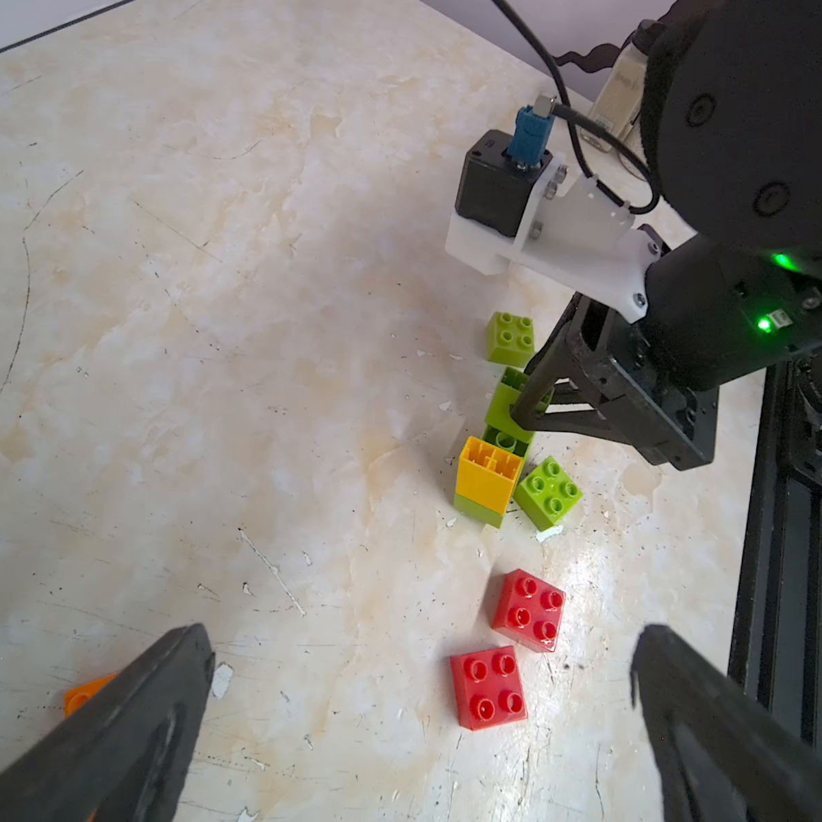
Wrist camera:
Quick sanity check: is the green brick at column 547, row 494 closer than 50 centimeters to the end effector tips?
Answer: Yes
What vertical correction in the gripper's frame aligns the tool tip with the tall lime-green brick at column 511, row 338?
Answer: Down 3.3 centimeters
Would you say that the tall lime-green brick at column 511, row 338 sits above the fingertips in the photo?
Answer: Yes
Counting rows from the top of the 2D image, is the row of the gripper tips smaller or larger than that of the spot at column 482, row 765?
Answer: Smaller
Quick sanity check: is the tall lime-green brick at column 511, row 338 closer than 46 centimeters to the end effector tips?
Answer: Yes
